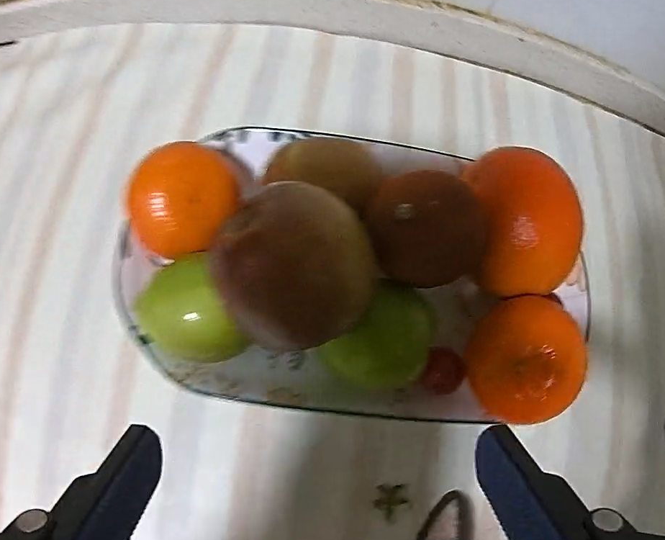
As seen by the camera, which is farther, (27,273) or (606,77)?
(606,77)

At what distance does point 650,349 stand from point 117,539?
341 mm

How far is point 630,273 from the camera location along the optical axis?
0.922 ft

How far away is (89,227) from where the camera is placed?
25.0 centimetres

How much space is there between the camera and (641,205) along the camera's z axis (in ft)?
0.997

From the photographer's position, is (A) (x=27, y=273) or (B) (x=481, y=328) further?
(A) (x=27, y=273)

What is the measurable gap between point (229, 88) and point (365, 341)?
20.9 cm

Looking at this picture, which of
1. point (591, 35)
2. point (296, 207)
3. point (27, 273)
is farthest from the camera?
point (591, 35)

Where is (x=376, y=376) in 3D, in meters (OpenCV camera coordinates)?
(0.020, 0.048, 0.197)

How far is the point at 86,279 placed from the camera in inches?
9.43

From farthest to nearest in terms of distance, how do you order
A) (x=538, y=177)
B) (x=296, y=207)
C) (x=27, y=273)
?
(x=27, y=273), (x=538, y=177), (x=296, y=207)

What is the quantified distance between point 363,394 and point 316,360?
3.3cm

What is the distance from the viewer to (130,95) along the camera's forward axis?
0.285 meters

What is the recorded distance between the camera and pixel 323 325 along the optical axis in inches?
6.24

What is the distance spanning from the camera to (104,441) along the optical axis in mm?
211

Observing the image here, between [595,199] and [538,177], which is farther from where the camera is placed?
[595,199]

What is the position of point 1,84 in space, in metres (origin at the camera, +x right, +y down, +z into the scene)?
(-0.286, -0.171, 0.283)

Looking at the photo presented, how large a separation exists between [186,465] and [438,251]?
0.557ft

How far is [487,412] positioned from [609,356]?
130 millimetres

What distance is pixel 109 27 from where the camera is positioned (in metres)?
0.307

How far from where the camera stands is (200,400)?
22.5cm

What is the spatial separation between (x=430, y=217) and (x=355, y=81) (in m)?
0.178

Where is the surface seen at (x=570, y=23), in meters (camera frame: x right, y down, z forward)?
(0.189, -0.199, 0.276)
